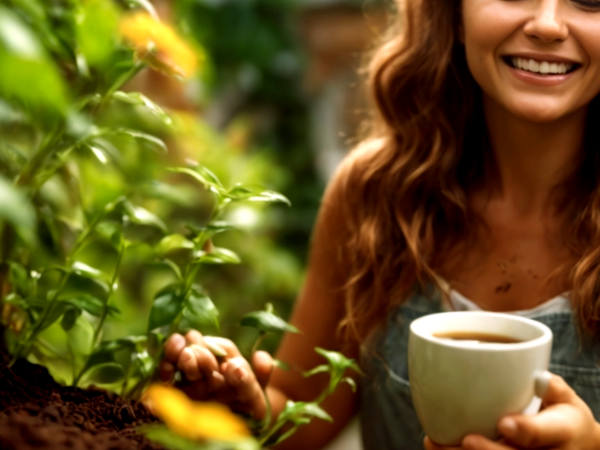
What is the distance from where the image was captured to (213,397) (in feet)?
3.44

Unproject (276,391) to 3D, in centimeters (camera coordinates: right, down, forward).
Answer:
(-3, 21, 131)

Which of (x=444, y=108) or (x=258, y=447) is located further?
(x=444, y=108)

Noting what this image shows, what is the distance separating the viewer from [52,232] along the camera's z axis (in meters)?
0.96

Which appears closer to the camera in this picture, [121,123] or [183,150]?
[121,123]

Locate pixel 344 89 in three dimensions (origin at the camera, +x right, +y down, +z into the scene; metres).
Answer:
(0.22, -0.67, 5.06)

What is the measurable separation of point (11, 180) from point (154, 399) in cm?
20

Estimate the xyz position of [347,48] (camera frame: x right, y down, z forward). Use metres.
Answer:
(0.23, -0.85, 4.95)

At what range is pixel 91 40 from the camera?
2.24ft

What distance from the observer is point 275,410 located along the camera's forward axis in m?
1.24

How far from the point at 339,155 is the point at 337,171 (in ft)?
12.6

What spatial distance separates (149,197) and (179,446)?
2.16 ft

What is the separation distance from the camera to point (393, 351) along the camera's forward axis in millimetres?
1303

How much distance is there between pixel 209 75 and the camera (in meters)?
2.92

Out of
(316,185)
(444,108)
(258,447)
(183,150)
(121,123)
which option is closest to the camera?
(258,447)

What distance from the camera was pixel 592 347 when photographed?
3.92ft

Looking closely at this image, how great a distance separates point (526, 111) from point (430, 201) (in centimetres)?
22

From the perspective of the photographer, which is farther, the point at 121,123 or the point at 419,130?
the point at 121,123

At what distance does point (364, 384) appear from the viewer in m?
1.35

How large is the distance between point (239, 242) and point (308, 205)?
1.89 m

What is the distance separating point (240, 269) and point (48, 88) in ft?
7.96

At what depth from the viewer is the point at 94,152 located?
0.88 meters

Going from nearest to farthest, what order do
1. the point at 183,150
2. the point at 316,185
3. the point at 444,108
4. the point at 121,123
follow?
the point at 444,108 < the point at 121,123 < the point at 183,150 < the point at 316,185
